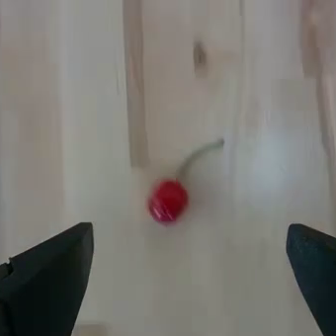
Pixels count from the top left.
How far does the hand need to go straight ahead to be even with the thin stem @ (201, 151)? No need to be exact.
9 cm.
